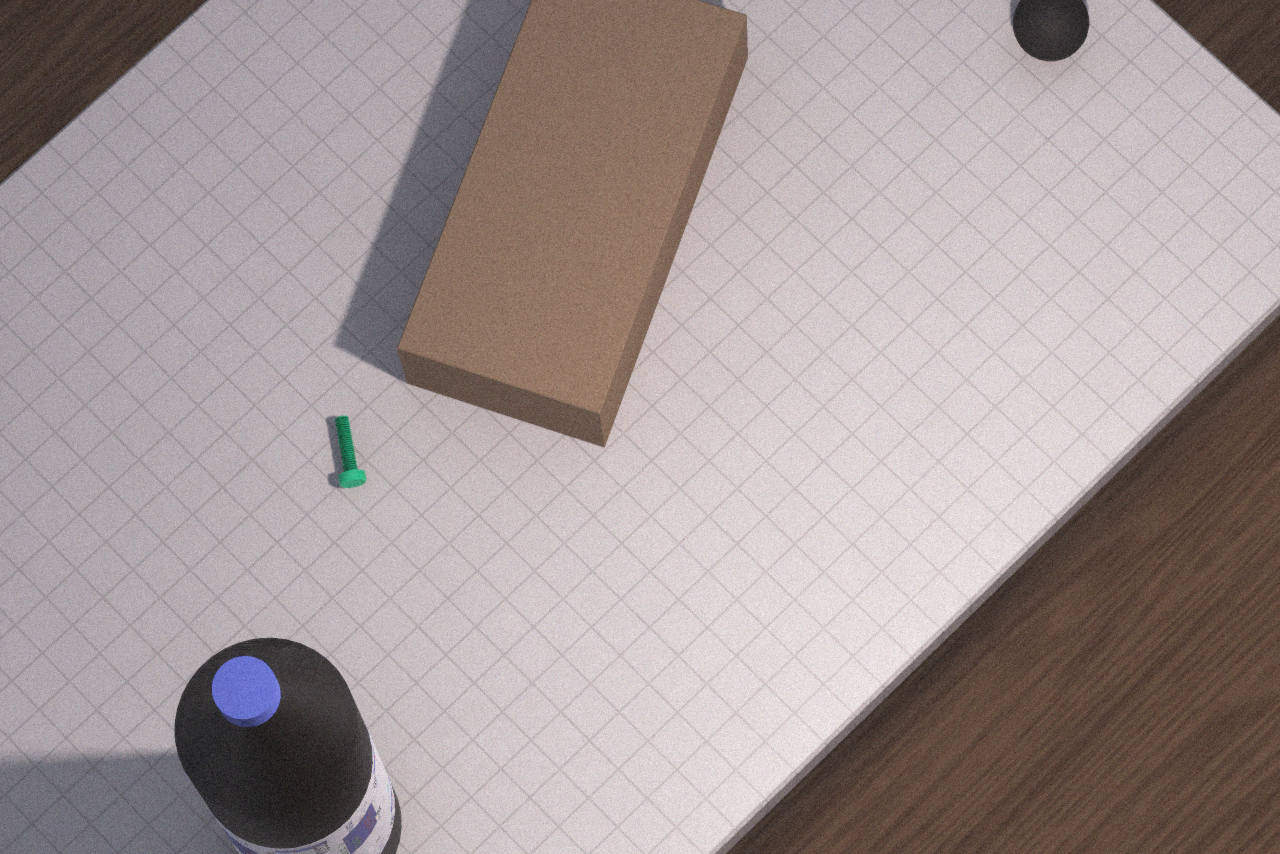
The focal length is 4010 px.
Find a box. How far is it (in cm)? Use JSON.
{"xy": [574, 209], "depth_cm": 218.2}
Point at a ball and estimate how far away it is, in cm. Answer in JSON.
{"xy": [1050, 27], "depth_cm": 222.8}
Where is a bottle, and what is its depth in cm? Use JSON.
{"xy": [285, 753], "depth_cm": 188.8}
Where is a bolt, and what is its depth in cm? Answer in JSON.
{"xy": [348, 456], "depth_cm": 219.9}
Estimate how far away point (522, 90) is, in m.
2.204
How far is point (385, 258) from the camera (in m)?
2.244
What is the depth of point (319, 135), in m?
2.268
